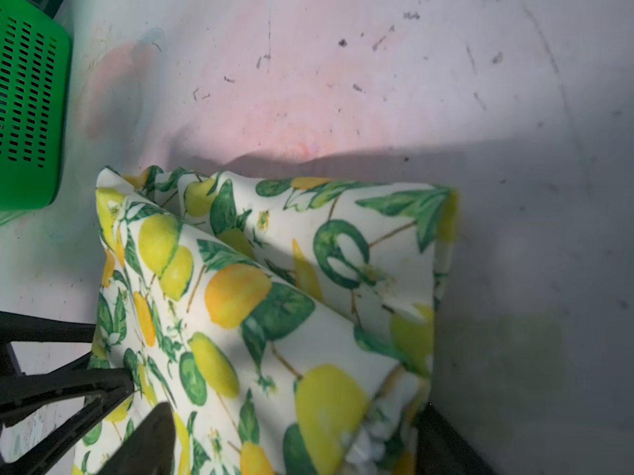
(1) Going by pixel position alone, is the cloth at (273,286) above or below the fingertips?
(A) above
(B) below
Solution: A
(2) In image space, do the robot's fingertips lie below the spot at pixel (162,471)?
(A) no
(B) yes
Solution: A
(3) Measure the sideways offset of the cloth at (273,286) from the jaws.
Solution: Left: 0.3 centimeters.
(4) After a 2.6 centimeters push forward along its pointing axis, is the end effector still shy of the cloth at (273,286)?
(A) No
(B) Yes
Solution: A
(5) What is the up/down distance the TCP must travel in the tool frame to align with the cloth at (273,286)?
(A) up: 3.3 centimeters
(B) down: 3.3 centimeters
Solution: A
